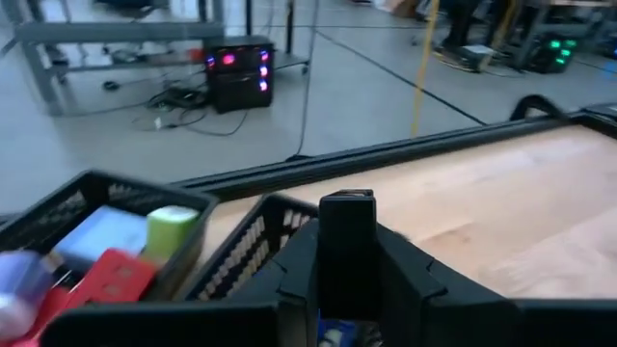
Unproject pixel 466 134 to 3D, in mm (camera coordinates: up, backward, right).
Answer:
(61, -446, 222)

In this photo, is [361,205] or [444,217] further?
[444,217]

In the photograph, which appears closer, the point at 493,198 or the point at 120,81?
the point at 493,198

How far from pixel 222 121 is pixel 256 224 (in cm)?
207.2

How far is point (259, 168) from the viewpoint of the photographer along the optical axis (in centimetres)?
32.6

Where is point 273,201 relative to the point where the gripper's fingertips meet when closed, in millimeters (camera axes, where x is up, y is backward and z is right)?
(0, -128, -39)

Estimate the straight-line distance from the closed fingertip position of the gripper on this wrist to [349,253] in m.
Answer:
0.025

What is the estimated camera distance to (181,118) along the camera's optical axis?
216.9 centimetres

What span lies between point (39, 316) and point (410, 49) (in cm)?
464.7

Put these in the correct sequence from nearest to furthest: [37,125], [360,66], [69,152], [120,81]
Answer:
[69,152]
[37,125]
[120,81]
[360,66]

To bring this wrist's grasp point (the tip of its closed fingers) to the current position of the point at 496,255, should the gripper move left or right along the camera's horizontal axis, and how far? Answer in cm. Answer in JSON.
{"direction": "right", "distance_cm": 16.0}

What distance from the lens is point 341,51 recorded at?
3.836 m

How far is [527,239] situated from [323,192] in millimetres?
207

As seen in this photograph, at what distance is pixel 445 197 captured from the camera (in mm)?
347

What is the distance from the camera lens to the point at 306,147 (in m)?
1.997

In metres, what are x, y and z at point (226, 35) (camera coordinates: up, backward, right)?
(1.049, -2.303, -0.629)

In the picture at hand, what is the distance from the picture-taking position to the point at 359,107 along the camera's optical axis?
2.576 meters

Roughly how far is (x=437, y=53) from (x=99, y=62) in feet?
12.330

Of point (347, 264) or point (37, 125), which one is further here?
point (37, 125)

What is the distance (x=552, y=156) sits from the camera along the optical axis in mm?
450

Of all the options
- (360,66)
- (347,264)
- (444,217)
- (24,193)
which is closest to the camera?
(347,264)

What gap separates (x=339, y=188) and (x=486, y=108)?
3.003m

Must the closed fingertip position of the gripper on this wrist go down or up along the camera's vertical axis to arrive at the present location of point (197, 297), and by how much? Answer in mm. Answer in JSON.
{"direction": "down", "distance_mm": 48}

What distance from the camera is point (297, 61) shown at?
2.984 meters

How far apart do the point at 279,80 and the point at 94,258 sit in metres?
2.856

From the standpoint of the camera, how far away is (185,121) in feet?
6.967

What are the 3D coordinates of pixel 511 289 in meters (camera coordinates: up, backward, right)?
(-0.093, -0.255, 0.165)
